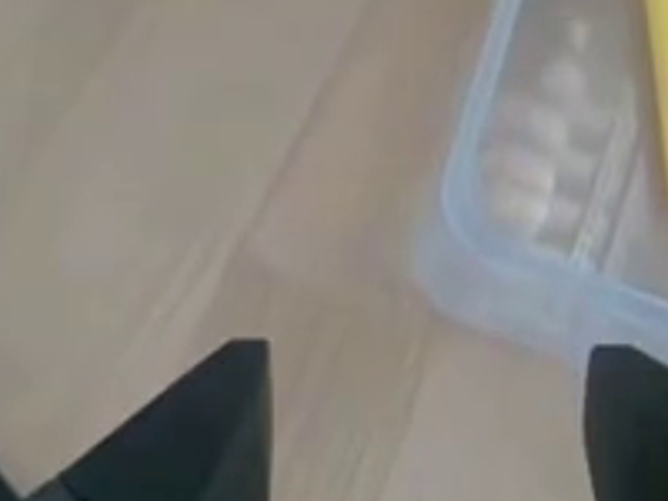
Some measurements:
Depth of the spot at pixel (131, 495) from the viewer?
[A] 4 cm
[B] 13 cm
[C] 7 cm
Answer:
C
The spot at pixel (409, 455) closer than 9 cm to the lens?
[A] No
[B] Yes
Answer:
A
The spot at pixel (529, 25) is how far from the camera?
[A] 9 cm
[B] 27 cm
[C] 16 cm
[D] 47 cm
Answer:
B
How much more depth does the spot at pixel (359, 11) have than the spot at pixel (1, 435)?
[A] 3 cm
[B] 6 cm
Answer:
B
What's the spatial distance between the spot at pixel (359, 11) and the spot at pixel (88, 5)?
[A] 6 cm
[B] 11 cm
Answer:
A
From the camera, how far is the spot at pixel (88, 5)?
[A] 93 cm
[B] 60 cm
[C] 25 cm
[D] 38 cm
Answer:
C
Length of the straight line joining the spot at pixel (489, 182) and the spot at pixel (409, 455)?
Answer:
7 cm
